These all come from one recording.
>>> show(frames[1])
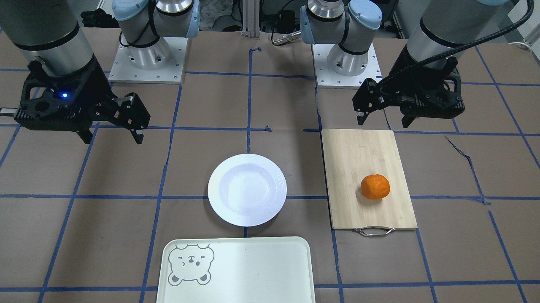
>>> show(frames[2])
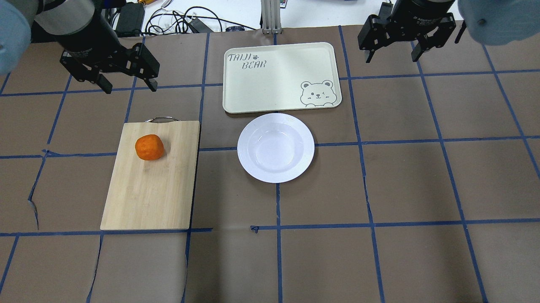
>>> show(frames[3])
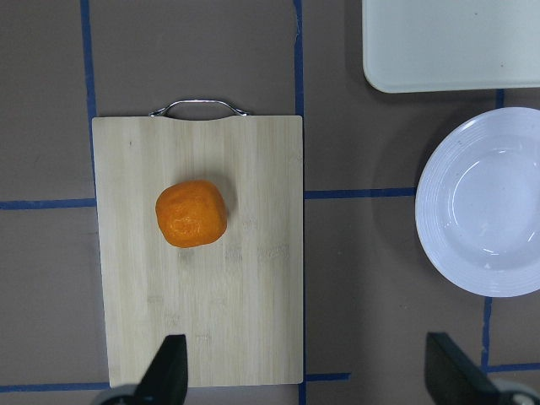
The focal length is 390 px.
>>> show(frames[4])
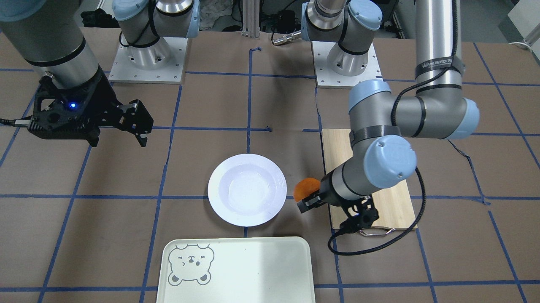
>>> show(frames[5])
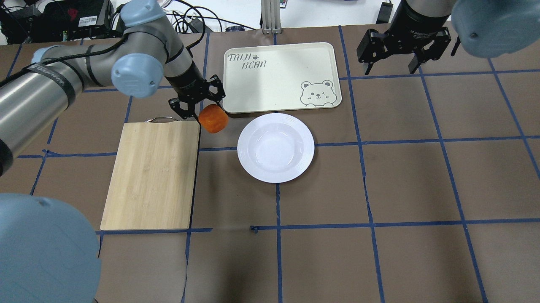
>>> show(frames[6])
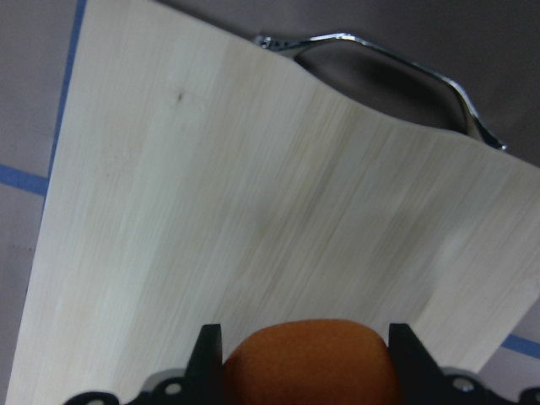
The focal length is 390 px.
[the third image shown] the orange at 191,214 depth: 40.5 centimeters
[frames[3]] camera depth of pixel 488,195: 47.1 centimeters
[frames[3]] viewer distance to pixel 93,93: 44.5 centimeters
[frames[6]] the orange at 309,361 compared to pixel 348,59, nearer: the orange at 309,361
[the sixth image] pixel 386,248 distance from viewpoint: 20.5 centimeters
